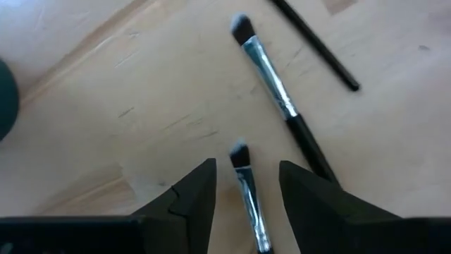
From the camera, how far is the thin black brush at x=251, y=194?
Options: 0.053 m | 0.109 m | 0.026 m | 0.223 m
0.109 m
Check the wrist cam and decide if the hand goes up or down to aim at the thin black brush at x=251, y=194.
Options: up | down
down
